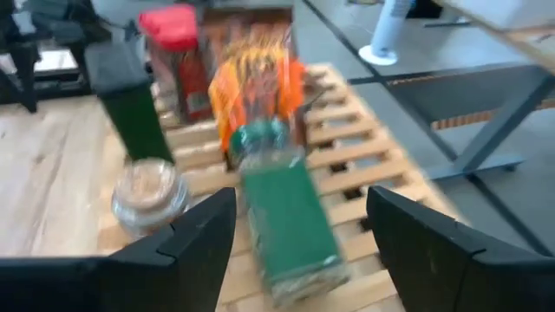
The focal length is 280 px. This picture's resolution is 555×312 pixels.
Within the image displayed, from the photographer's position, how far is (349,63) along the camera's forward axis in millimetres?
2105

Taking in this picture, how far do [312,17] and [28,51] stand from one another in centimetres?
266.0

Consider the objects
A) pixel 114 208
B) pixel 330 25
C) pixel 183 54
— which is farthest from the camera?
pixel 330 25

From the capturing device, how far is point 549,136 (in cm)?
171.9

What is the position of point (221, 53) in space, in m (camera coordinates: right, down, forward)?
(-0.040, -0.077, 0.212)

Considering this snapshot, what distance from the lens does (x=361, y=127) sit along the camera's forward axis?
27.8cm

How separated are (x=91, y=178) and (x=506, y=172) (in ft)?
6.05

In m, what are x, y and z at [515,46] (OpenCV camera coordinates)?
(0.643, -0.292, 0.746)

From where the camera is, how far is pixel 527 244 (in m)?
1.22

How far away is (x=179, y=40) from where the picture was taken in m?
0.20

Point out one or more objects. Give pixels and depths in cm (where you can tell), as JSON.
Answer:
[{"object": "clear round jar", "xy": [149, 195]}, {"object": "green-capped jar", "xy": [286, 212], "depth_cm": 15.3}, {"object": "dark square tin", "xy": [130, 99], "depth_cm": 16.7}, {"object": "red-capped jar", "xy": [178, 64], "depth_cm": 21.2}]

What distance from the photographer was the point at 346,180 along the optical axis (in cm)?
23.6

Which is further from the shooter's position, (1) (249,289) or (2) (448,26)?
(2) (448,26)

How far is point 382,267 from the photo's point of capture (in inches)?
7.51

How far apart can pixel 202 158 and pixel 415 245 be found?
0.612ft

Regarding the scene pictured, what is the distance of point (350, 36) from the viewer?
2.41 m

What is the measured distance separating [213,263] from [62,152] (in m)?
0.49

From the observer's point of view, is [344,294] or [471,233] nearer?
[471,233]
